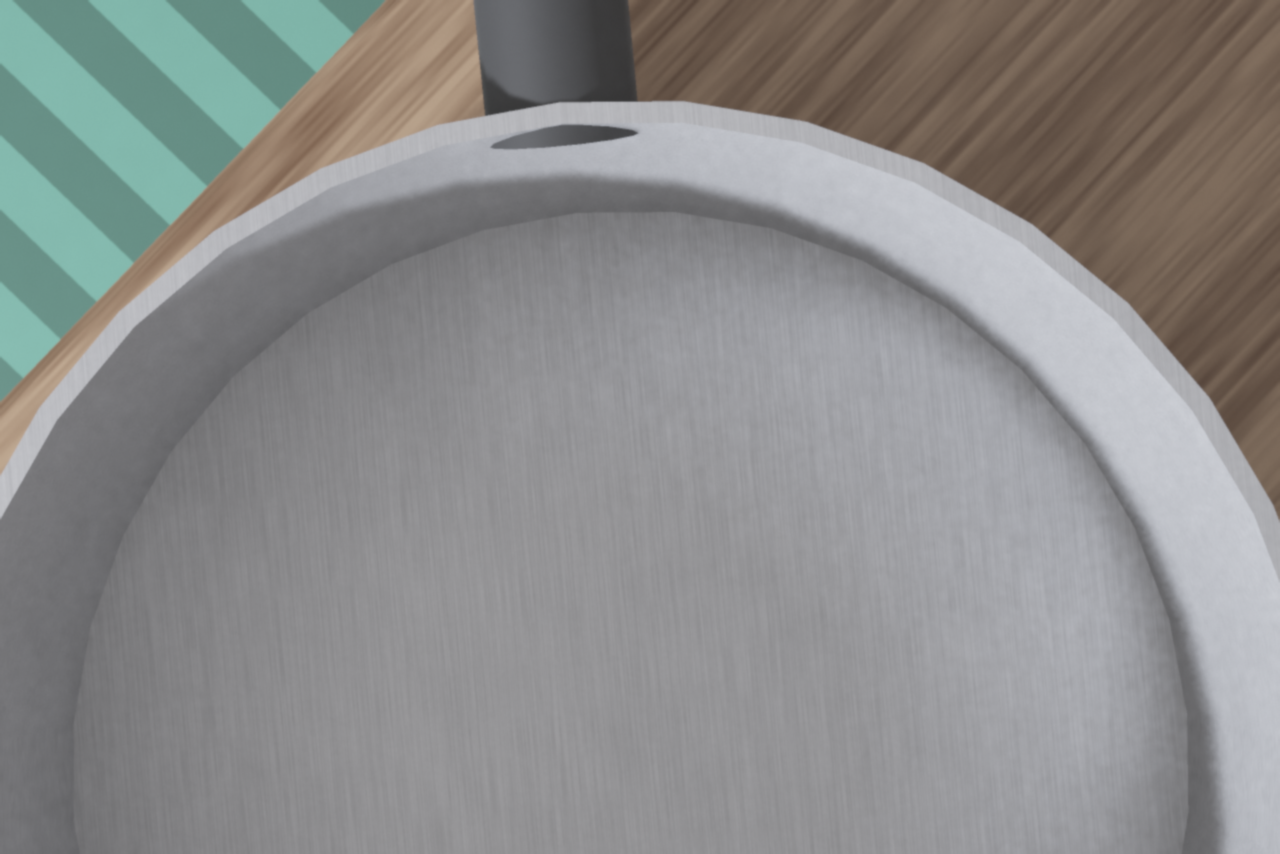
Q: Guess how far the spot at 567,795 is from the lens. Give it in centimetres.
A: 65.3
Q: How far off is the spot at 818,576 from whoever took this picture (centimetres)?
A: 65.4
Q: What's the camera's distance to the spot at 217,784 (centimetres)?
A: 65.3
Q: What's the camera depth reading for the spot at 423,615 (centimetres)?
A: 65.4
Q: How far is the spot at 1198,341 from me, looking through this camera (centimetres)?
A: 65.9
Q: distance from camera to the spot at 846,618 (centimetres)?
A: 65.4
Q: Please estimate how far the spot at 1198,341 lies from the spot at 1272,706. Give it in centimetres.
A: 10.3
